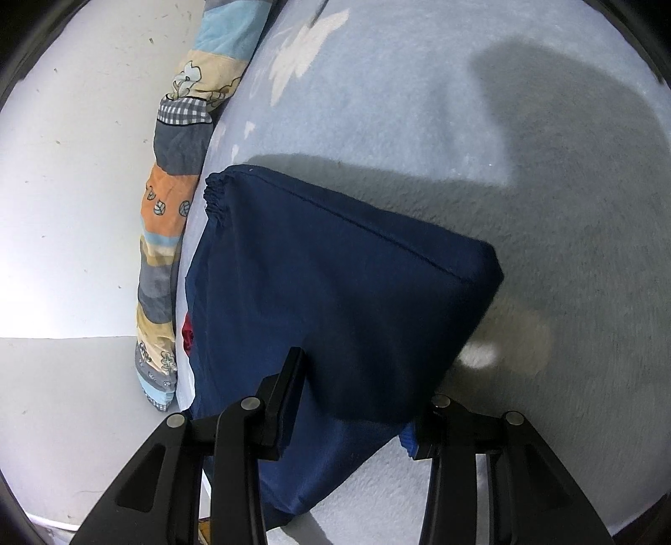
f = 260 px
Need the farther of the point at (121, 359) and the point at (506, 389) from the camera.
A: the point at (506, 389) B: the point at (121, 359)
B
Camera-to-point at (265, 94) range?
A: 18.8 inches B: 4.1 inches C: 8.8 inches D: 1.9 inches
C
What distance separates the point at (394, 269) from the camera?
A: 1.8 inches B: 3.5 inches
B
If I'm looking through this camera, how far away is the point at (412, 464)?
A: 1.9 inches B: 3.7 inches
B
